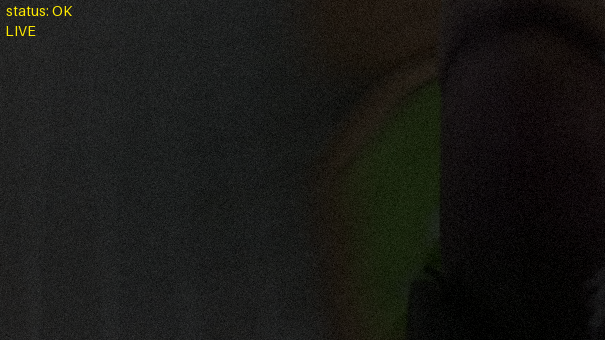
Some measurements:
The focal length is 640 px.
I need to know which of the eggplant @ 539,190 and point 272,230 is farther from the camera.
Point 272,230.
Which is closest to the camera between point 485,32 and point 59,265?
Point 485,32.
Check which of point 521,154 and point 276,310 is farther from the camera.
Point 276,310.
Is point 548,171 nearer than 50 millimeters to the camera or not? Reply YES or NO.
NO.
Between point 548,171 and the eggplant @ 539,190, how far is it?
Approx. 3 millimeters.
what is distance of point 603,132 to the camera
Approx. 93 millimeters.
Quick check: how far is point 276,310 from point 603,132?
Approx. 314 millimeters.
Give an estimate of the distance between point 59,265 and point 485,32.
Approx. 381 millimeters.
